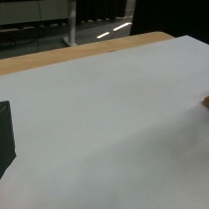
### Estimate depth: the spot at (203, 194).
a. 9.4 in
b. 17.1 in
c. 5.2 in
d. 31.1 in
a

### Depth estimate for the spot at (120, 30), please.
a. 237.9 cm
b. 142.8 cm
a

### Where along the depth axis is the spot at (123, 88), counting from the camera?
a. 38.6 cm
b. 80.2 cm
a

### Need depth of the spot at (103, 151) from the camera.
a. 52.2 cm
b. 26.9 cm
b

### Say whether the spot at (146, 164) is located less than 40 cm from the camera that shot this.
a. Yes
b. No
a

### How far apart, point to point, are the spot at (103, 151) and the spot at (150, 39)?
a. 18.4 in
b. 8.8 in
a

